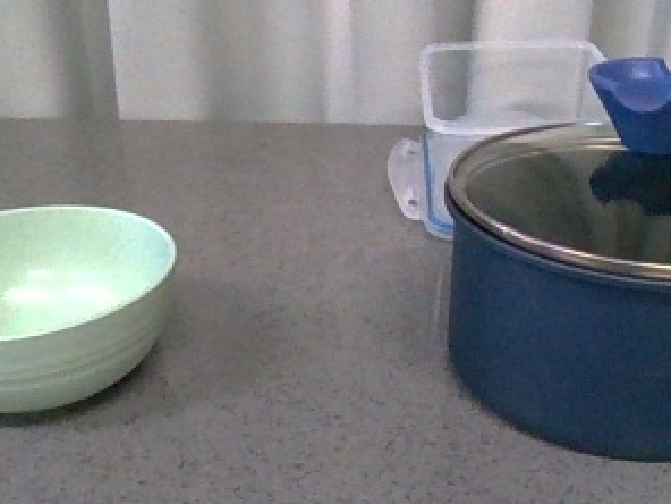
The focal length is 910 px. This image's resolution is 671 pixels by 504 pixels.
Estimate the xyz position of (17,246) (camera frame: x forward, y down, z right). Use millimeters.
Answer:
(464, -2, -161)

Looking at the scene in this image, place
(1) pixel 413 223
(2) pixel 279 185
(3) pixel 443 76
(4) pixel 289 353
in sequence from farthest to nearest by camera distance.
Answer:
(3) pixel 443 76, (2) pixel 279 185, (1) pixel 413 223, (4) pixel 289 353

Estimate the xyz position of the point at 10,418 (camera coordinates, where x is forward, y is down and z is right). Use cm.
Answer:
(39.3, 7.3, -14.3)

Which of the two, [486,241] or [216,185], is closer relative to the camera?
[486,241]

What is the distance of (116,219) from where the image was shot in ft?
1.50

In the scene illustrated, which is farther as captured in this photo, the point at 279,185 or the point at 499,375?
the point at 279,185

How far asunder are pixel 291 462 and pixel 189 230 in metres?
0.25

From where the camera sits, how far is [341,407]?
400 mm

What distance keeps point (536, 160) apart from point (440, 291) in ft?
0.37

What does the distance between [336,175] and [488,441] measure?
0.33 metres

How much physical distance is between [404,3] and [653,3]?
0.677 ft

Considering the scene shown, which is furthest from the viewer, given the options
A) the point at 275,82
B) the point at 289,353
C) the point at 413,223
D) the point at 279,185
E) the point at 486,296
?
the point at 275,82

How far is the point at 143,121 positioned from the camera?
0.80m

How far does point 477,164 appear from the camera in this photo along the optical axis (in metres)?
0.41

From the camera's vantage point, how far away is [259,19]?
798 mm

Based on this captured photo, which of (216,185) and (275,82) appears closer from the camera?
(216,185)

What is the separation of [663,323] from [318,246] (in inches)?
10.64

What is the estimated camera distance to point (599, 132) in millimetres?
447

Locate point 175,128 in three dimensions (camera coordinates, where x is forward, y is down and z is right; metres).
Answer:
(0.777, -0.102, -0.133)

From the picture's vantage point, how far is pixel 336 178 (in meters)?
0.67

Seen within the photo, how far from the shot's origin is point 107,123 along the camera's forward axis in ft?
2.60

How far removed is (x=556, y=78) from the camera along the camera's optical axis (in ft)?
2.46

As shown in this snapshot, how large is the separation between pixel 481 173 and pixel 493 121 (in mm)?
368
